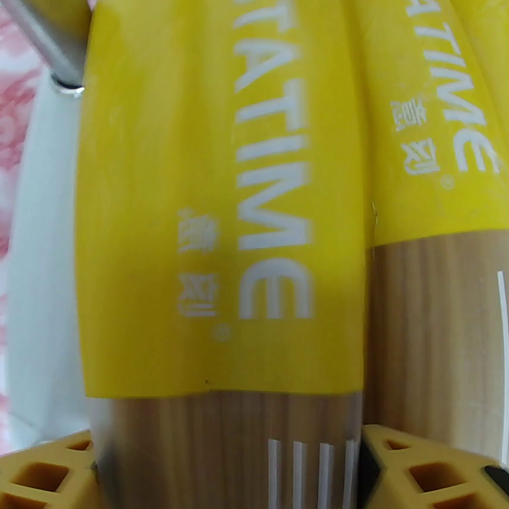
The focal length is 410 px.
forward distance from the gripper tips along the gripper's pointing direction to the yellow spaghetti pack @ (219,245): 0.4 in
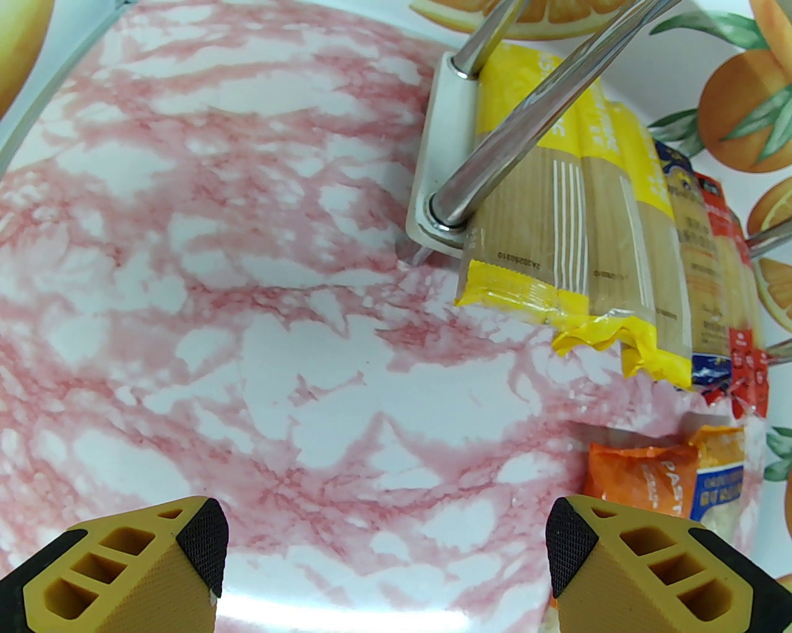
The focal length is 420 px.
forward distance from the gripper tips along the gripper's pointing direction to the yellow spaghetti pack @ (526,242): 6.2 in
